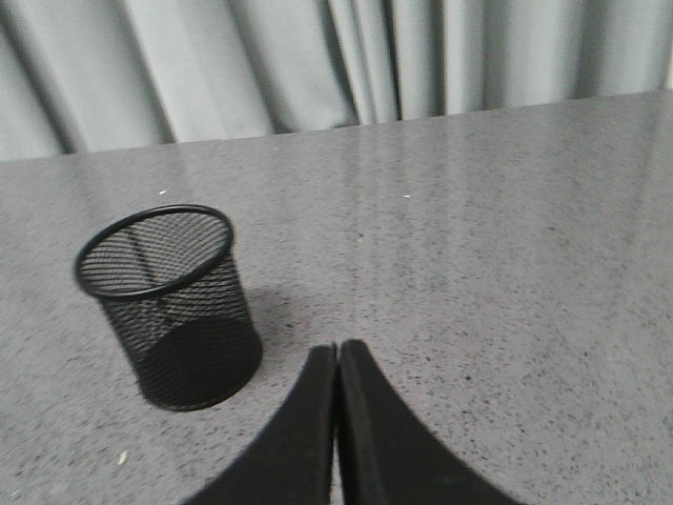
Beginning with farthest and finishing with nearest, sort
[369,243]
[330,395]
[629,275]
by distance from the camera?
[369,243] > [629,275] > [330,395]

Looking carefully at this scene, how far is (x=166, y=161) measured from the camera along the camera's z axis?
0.628m

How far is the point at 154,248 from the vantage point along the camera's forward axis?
13.20 inches

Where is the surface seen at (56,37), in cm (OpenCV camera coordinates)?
(-32.2, -23.1, 58.7)

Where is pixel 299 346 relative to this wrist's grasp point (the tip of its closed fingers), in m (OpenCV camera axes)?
(-0.029, 0.039, 0.230)

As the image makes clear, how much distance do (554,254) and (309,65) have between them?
0.395 m

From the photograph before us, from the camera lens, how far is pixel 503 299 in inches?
14.18

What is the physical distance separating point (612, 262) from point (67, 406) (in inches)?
15.10

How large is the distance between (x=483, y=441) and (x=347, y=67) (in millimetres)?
490

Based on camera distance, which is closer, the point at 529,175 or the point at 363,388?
the point at 363,388

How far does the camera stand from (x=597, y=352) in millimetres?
312

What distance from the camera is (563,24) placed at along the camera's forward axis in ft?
1.986

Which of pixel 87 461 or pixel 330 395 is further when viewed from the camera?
pixel 87 461

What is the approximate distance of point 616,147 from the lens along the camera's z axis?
1.708 ft

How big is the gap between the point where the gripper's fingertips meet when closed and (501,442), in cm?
19.0

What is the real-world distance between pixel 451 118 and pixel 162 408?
471 millimetres

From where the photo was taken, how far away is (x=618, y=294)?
0.350 meters

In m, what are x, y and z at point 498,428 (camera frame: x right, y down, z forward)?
(0.085, 0.100, 0.278)

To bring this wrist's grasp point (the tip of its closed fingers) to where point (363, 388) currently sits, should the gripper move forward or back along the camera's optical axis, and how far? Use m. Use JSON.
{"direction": "back", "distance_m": 0.027}

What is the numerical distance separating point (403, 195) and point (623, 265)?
0.198 metres

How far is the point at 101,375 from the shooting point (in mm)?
348

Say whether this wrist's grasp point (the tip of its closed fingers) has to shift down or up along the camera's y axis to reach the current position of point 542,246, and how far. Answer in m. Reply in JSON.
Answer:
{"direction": "up", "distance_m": 0.028}

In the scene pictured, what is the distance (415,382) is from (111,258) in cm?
19.9

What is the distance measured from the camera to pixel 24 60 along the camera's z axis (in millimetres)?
628

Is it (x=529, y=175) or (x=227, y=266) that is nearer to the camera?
(x=227, y=266)

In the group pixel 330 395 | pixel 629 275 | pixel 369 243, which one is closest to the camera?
pixel 330 395

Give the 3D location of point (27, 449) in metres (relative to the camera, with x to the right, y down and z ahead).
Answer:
(-0.183, 0.122, 0.304)
